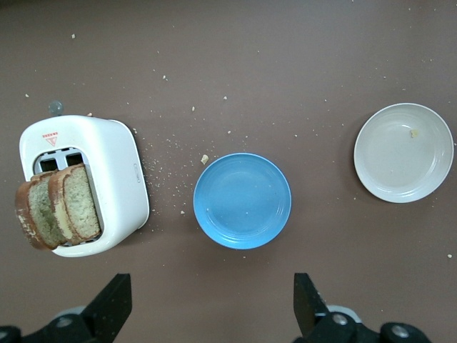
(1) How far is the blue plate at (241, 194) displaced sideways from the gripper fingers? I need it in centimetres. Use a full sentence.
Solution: The TCP must translate sideways to align with the blue plate at (241, 194), by 3.2 centimetres to the right.
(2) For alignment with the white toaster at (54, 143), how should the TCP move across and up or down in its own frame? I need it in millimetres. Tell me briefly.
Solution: Go 257 millimetres to the left and 87 millimetres up.
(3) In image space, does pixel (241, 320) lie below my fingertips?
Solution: Yes.
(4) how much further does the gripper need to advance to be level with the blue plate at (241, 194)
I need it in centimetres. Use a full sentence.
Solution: In the gripper's forward direction, the gap from the tips to the blue plate at (241, 194) measures 41.5 centimetres.
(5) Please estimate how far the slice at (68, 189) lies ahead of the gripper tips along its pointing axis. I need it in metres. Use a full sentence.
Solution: The gripper's remaining advance to be level with the slice at (68, 189) is 0.210 metres.
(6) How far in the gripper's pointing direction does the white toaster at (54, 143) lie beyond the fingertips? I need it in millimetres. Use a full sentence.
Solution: The approach depth from the fingertips to the white toaster at (54, 143) is about 259 millimetres.
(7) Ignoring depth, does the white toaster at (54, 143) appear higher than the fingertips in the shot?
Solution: Yes.
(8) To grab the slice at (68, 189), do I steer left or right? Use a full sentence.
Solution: Relative to the gripper, the slice at (68, 189) is on the left.
